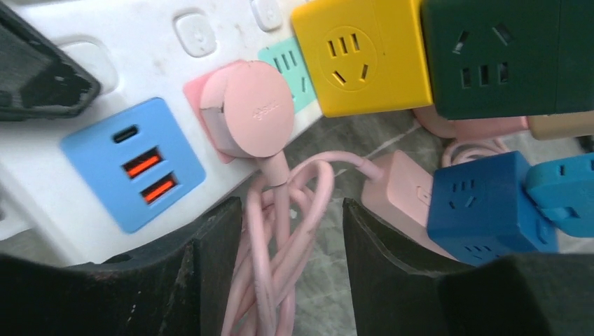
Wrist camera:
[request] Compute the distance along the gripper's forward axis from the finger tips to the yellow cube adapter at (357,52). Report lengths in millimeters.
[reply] 48 mm.
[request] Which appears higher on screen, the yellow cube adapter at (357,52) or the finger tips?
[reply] The yellow cube adapter at (357,52).
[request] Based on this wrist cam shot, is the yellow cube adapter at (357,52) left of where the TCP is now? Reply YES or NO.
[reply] NO.
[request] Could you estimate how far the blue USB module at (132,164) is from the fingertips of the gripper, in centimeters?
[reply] 7.4 cm.
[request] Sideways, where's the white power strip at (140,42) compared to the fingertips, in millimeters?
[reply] Left 48 mm.
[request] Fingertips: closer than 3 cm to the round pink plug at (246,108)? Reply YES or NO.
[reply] NO.
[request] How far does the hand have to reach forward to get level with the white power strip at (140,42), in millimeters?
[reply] 14 mm.
